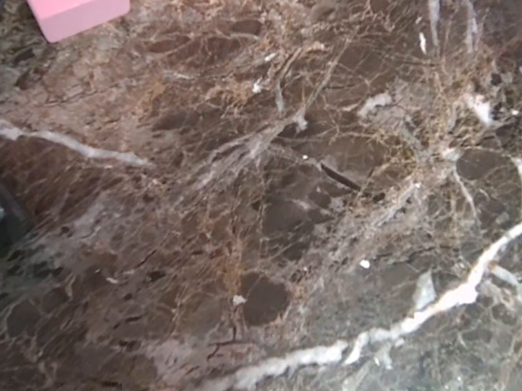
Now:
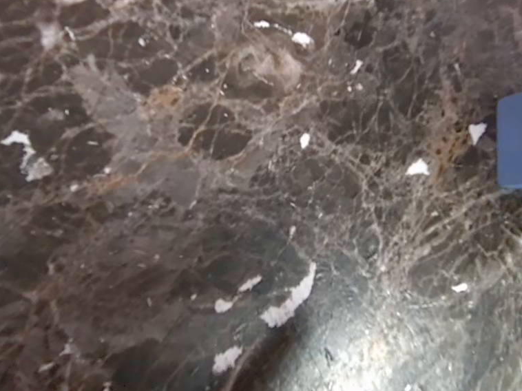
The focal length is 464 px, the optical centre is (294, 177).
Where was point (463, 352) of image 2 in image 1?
out of view
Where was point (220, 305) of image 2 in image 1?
out of view
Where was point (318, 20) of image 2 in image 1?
out of view
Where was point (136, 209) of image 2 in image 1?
out of view
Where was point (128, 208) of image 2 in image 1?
out of view
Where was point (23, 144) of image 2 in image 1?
out of view
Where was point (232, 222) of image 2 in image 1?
out of view
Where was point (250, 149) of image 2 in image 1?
out of view
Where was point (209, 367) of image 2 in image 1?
out of view
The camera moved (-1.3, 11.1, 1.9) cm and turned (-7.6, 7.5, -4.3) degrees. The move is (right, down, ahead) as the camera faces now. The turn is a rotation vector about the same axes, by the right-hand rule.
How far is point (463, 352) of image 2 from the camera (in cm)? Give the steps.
Same point in image 1: out of view, so can't triangulate
Depth by eye ≈ 15.3 cm
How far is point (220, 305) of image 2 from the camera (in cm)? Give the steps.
Same point in image 1: out of view, so can't triangulate
Depth by eye ≈ 12.5 cm
